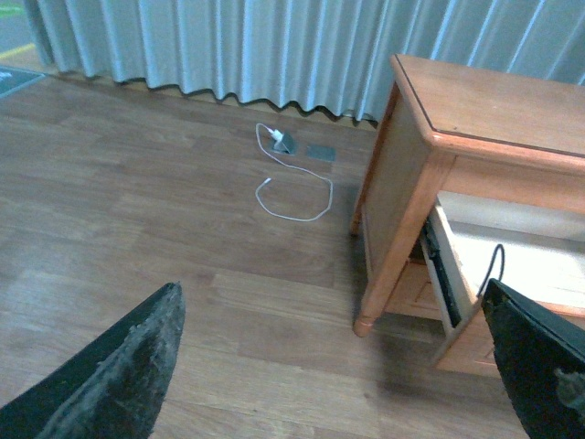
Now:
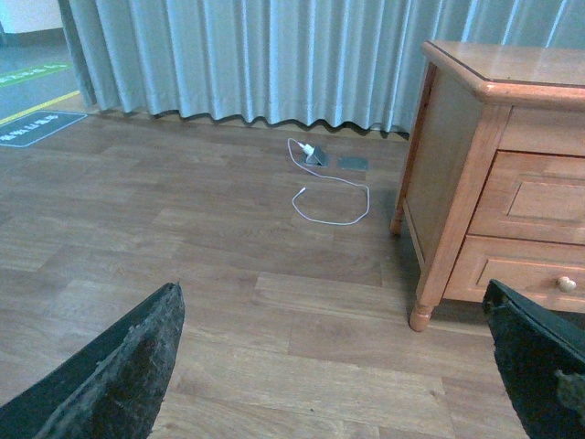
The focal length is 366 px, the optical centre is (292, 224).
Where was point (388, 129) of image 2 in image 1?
[359, 117]
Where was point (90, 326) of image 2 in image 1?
[43, 320]
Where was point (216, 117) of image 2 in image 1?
[185, 90]
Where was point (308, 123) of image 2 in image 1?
[280, 104]
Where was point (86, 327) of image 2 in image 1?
[38, 322]
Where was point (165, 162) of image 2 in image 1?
[129, 139]
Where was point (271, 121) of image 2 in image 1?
[243, 99]
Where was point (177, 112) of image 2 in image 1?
[144, 80]
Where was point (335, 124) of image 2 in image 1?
[307, 108]
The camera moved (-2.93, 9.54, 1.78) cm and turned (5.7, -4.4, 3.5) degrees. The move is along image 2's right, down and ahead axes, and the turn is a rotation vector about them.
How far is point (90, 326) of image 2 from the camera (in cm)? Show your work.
In image 1: (43, 320)
Lens distortion: small
Without the rotation = (43, 320) rotated by (-5.7, 4.4, -3.5) degrees = (82, 369)
Shift in y = 369 - 326 = 43 px
Pixels from centre = 369 - 224 = 145 px
Depth = (focal length × move down - pixels from centre × move ahead) / shift = (366 × 9.54 - 145 × 1.78) / 43 = (3491.64 - 258.1) / 43 = 3233.54 / 43 = 75.2 cm
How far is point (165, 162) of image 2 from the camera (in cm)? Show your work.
In image 1: (129, 139)
Lens distortion: small
Without the rotation = (129, 139) rotated by (-5.7, 4.4, -3.5) degrees = (160, 187)
Shift in y = 187 - 162 = 25 px
Pixels from centre = 187 - 224 = -37 px
Depth = (focal length × move down - pixels from centre × move ahead) / shift = (366 × 9.54 - (-37) × 1.78) / 25 = (3491.64 - (-65.86)) / 25 = 3557.5 / 25 = 142.3 cm
